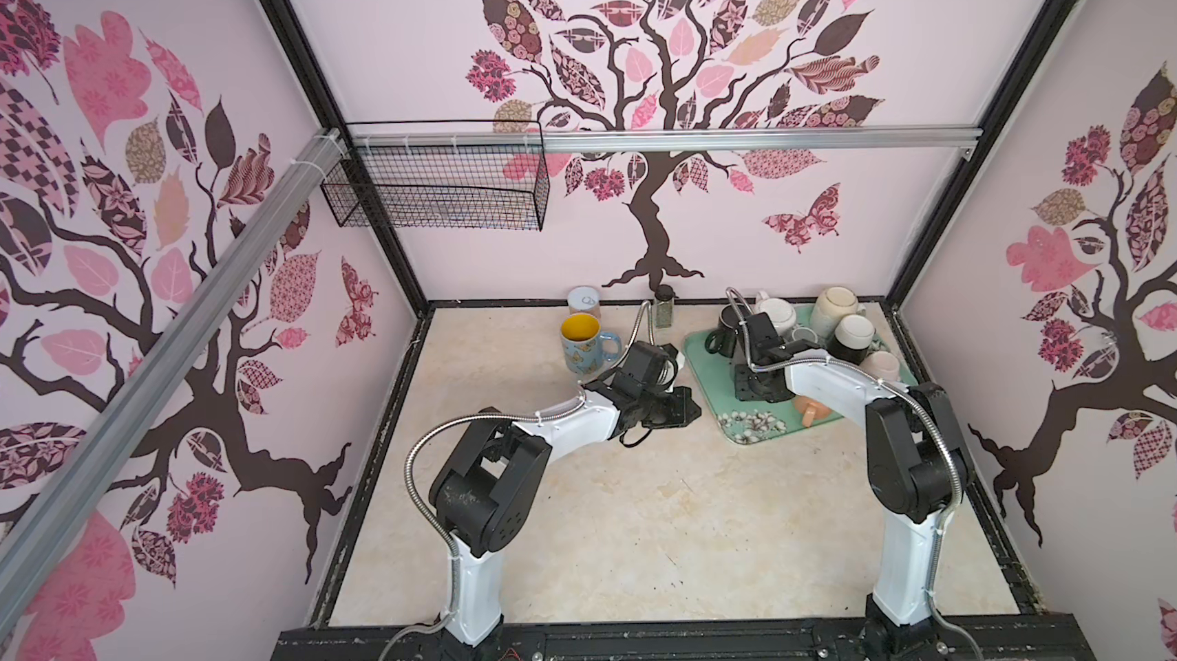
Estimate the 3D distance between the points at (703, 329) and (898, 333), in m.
0.488
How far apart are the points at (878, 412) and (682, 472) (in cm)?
47.9
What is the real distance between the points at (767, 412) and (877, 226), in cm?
51.5
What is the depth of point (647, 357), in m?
0.753
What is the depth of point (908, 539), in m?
0.578
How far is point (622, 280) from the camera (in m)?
1.232
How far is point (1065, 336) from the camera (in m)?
0.794
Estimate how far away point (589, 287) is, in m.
1.183
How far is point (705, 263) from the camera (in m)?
1.215
